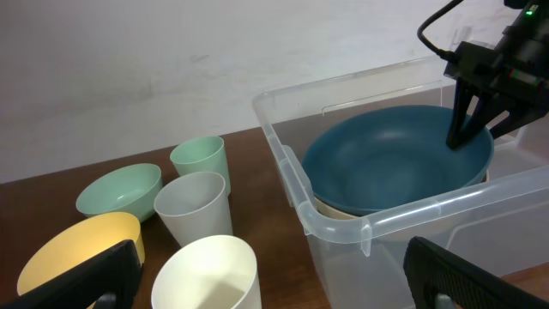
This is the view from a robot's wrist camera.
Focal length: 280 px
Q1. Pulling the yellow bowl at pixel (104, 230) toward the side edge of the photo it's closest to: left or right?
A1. Left

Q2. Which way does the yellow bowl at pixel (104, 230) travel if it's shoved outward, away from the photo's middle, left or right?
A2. Left

